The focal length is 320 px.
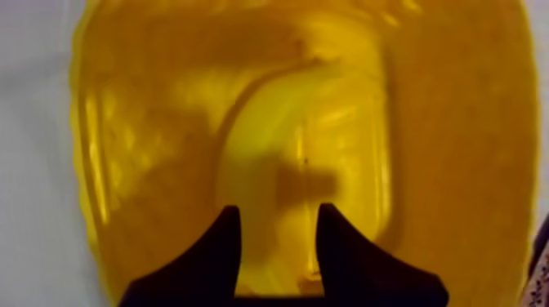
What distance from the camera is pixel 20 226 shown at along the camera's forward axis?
0.743ft

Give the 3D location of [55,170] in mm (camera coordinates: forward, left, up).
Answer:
(217, 183, -12)

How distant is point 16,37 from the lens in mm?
215

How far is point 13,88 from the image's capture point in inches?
8.57

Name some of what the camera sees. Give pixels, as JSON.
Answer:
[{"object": "banana", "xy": [256, 147]}, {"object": "yellow basket", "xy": [457, 122]}]

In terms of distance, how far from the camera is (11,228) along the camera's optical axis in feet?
0.75

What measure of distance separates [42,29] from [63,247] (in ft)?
0.64

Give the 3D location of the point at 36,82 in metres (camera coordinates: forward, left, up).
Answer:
(0.215, 0.210, 0.065)

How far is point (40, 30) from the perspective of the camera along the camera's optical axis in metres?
0.21

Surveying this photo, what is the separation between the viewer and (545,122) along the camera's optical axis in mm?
195

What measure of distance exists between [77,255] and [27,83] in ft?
0.53

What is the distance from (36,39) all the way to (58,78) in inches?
2.22

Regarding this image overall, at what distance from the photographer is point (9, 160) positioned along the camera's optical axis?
22.3cm

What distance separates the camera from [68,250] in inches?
8.67
